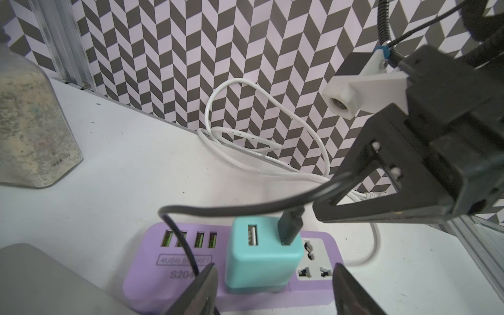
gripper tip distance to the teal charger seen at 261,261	2 millimeters
